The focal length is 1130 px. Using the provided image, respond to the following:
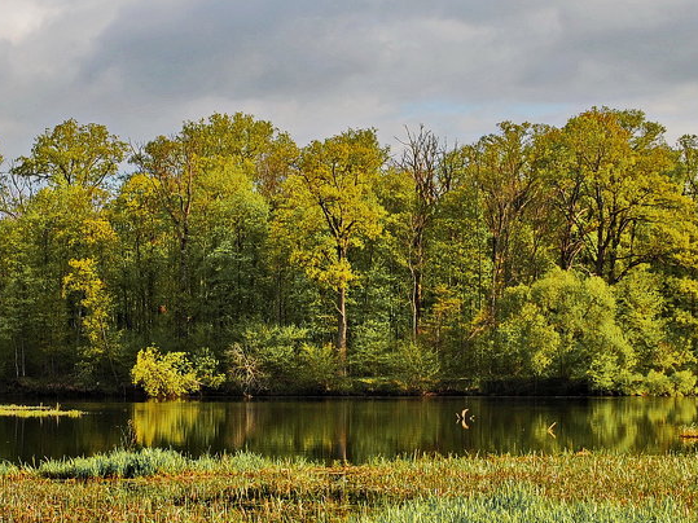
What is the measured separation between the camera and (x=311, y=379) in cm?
6315

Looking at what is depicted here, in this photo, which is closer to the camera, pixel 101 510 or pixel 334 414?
pixel 101 510

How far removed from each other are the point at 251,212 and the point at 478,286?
14.5 meters

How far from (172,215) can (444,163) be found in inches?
678

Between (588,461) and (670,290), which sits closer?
(588,461)

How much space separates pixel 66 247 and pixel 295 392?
691 inches

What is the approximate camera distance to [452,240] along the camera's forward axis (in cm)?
6994

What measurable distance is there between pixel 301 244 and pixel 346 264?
3162 mm

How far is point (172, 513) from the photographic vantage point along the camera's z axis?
16.8 m

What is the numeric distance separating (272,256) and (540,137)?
57.4ft

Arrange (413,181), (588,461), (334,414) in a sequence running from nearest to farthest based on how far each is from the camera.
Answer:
(588,461)
(334,414)
(413,181)

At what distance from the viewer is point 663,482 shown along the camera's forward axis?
1982 cm

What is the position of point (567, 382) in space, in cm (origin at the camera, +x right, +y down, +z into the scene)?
(1166, 644, 6023)

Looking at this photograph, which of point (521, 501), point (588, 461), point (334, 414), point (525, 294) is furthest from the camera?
point (525, 294)

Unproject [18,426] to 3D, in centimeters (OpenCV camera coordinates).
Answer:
(-1202, 601, 4202)

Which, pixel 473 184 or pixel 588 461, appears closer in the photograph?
pixel 588 461

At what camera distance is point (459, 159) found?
7164 cm

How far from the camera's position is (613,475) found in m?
21.1

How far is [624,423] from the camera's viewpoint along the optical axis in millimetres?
39631

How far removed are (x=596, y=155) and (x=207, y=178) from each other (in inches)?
950

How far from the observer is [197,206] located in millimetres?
71611

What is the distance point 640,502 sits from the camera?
1648cm

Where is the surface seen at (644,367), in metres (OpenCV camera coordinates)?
(16.01, 5.72, 61.15)
